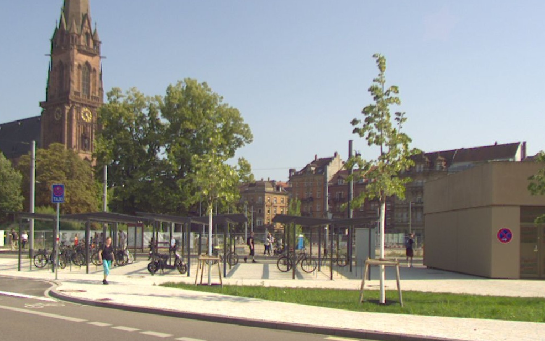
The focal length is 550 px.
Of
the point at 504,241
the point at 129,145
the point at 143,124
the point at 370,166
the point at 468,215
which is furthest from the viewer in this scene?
the point at 143,124

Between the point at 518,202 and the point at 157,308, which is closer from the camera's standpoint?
the point at 157,308

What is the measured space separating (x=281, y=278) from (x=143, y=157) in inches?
1887

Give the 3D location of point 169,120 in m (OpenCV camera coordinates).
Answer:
(-12.55, -5.94, 66.53)

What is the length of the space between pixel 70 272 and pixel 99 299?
11764 millimetres

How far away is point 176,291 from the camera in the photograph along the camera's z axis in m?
15.9

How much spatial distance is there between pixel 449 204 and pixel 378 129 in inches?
583

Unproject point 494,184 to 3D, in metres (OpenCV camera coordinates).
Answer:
(8.62, 0.61, 23.13)

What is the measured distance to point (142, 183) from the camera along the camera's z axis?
6403cm

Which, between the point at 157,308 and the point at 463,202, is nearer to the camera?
the point at 157,308

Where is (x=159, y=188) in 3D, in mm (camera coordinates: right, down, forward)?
(-13490, 2080, 64631)

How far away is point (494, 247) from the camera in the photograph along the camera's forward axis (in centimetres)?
2287

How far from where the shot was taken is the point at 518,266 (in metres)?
22.7

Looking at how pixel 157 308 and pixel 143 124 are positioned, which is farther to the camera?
pixel 143 124

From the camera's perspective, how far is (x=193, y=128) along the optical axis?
209ft

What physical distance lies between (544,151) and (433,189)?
45.4 ft

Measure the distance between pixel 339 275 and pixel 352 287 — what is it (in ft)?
15.3

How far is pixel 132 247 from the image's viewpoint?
43148 mm

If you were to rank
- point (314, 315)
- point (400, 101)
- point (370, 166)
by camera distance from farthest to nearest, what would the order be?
1. point (370, 166)
2. point (400, 101)
3. point (314, 315)

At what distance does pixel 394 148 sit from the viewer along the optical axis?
13.8 m

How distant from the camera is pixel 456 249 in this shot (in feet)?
88.1

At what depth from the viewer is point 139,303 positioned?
11541 mm

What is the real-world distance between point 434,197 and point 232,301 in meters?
19.7
